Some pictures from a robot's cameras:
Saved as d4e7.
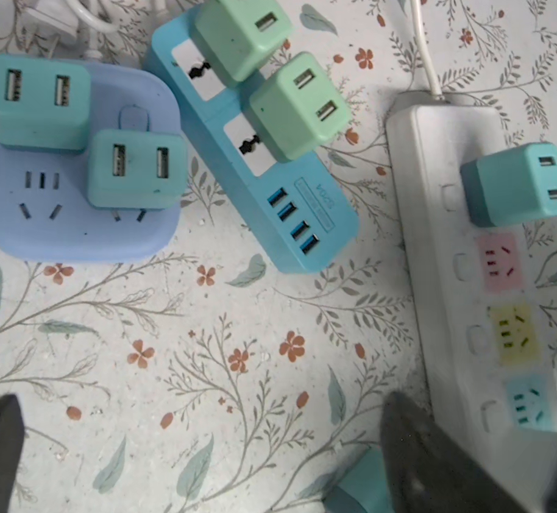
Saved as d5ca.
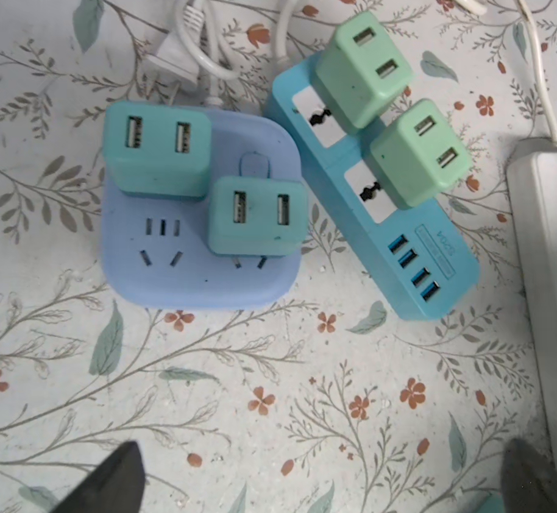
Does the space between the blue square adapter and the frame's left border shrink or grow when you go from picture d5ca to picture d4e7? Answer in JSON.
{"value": "shrink"}
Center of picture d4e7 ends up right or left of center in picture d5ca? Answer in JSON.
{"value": "right"}
